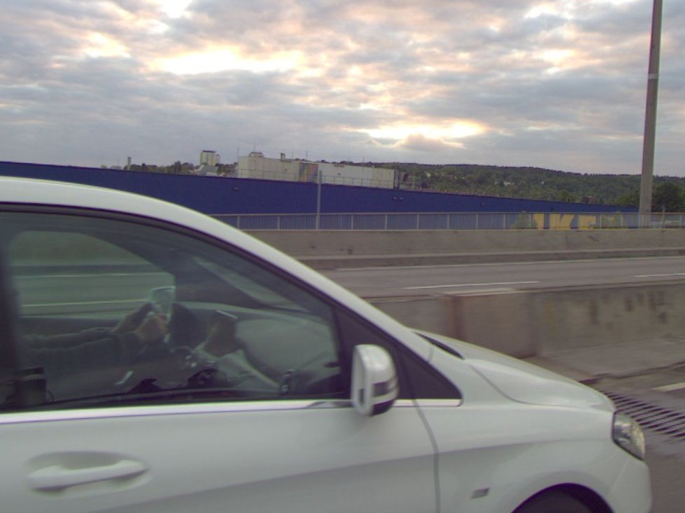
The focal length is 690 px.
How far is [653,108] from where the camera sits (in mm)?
45847

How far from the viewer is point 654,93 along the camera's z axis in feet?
150

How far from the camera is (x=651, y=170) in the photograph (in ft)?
151

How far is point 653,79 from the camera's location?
45.7m

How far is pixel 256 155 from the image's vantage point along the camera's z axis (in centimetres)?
7246

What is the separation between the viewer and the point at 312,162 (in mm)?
77709

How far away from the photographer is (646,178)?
46226mm

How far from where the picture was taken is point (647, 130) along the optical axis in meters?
46.0
